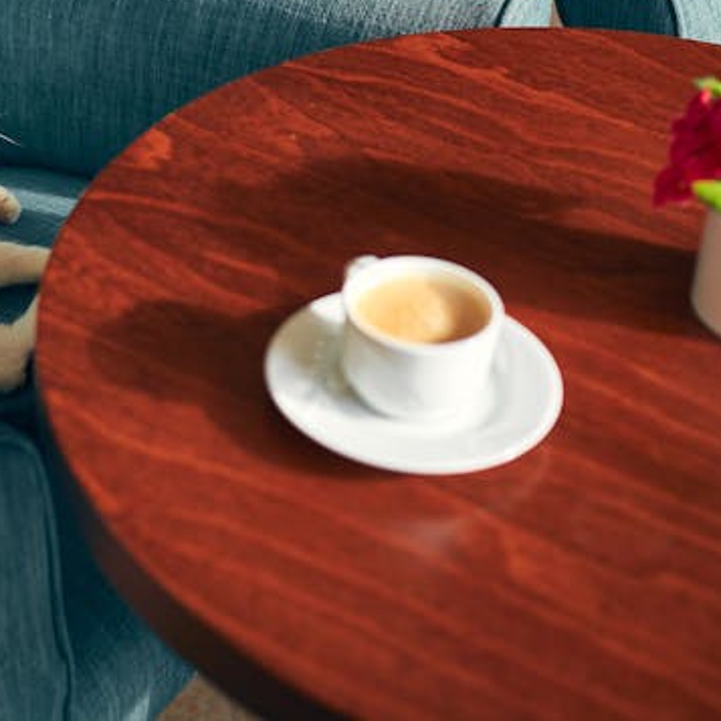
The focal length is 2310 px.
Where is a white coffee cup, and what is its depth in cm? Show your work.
Location: (419, 336)
Opposite edges: (366, 257), (471, 413)
Size in pixels = √((471 − 366)² + (413 − 257)²) = 188 px
Real size ≈ 9.4 cm
Distance = focal length × real size ÷ size in pixels = 2310 × 9.4 ÷ 188 = 115.5 cm
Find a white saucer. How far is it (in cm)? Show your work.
Location: (400, 439)
Opposite edges: (265, 378), (554, 423)
Size in pixels = √((554 − 265)² + (423 − 378)²) = 292 px
Real size ≈ 14.8 cm
Distance = focal length × real size ÷ size in pixels = 2310 × 14.8 ÷ 292 = 117.1 cm
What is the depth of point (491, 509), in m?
1.138
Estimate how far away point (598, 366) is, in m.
1.219
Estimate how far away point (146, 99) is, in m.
1.604
